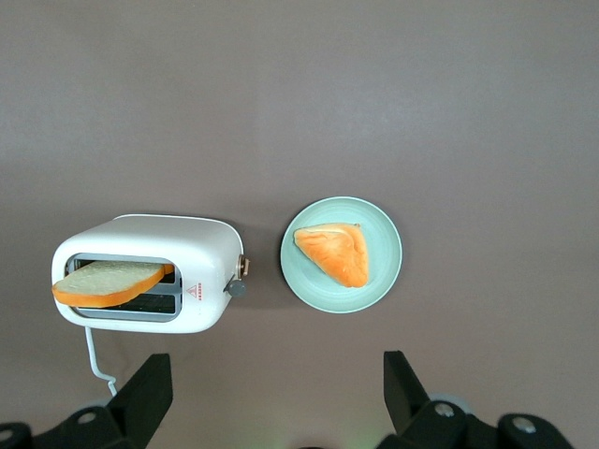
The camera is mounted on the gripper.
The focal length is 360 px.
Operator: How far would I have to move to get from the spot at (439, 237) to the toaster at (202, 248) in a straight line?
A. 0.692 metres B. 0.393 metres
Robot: B.
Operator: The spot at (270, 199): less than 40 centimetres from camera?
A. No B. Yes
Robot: A.
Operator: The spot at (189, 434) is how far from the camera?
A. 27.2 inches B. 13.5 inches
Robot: A.
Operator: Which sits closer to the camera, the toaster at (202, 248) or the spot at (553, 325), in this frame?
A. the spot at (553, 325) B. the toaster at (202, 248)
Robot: B.
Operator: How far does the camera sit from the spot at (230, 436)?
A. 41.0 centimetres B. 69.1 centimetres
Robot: B.
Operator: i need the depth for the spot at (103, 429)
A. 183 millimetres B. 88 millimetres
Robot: B.
